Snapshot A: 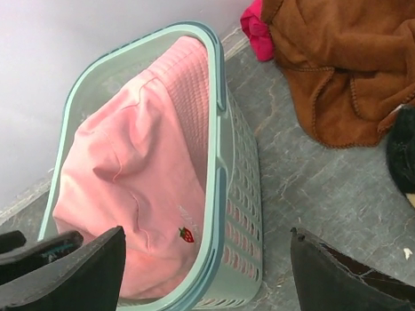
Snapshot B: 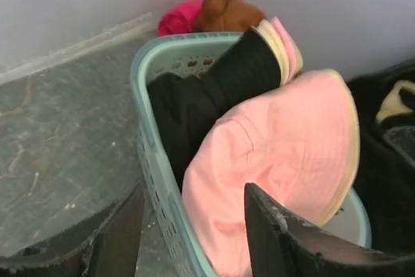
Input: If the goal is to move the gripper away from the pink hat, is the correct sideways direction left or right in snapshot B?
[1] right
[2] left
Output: [2]
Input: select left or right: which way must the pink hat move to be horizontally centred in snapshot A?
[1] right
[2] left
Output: [1]
